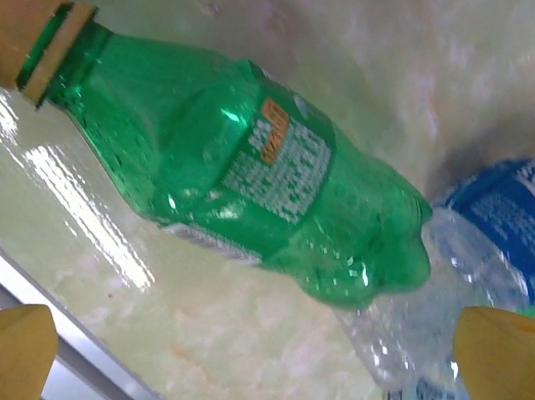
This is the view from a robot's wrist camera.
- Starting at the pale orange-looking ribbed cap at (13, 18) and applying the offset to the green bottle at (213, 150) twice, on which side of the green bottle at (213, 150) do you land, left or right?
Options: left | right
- right
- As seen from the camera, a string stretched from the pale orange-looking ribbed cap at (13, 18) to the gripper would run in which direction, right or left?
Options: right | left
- right
